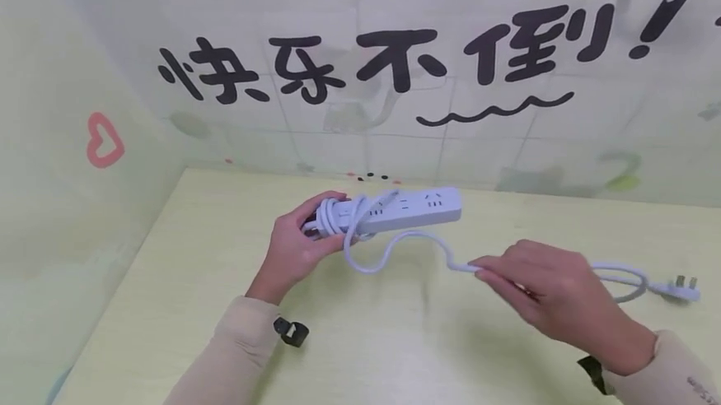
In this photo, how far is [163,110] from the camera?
24.40 inches

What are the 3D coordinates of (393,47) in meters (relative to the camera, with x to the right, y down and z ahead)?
(0.040, -0.204, 0.472)

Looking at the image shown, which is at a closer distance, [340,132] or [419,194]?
[419,194]

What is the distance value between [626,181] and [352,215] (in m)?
0.473

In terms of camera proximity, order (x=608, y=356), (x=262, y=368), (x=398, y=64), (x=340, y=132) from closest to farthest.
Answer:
(x=608, y=356) < (x=262, y=368) < (x=398, y=64) < (x=340, y=132)

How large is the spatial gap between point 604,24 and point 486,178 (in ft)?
0.967

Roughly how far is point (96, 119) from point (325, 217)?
1.129ft

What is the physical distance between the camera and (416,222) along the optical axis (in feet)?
1.561

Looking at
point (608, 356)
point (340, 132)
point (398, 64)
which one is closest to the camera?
point (608, 356)

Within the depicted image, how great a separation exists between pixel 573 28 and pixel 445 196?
24.7 centimetres

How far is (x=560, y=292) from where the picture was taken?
1.050 feet

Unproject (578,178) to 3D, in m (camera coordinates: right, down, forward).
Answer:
(0.354, -0.042, 0.642)

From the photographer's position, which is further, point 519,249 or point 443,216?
point 443,216

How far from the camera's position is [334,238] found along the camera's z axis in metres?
0.459

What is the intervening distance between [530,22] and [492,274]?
0.301 meters

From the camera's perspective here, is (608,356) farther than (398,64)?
No

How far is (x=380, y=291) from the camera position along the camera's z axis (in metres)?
0.587

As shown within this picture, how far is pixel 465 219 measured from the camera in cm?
67.0

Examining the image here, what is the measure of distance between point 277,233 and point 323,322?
0.611ft

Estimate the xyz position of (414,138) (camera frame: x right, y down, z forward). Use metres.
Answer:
(0.084, -0.110, 0.616)

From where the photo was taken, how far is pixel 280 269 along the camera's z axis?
45.6cm

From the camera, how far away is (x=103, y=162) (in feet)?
1.776

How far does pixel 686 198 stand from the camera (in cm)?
63.4
